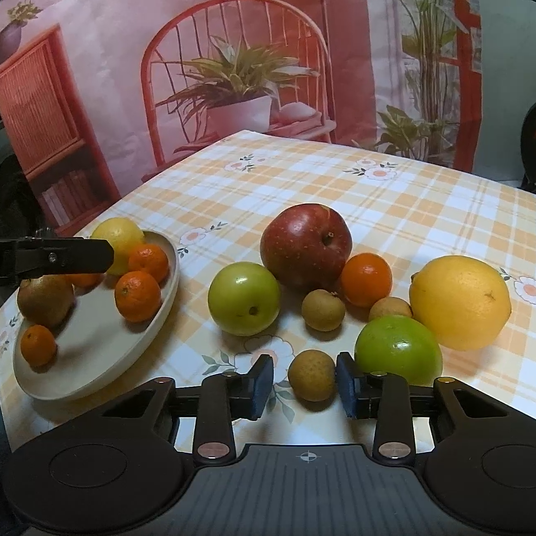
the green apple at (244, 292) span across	0.05 meters
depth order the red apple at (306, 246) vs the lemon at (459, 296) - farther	the red apple
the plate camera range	0.21 meters
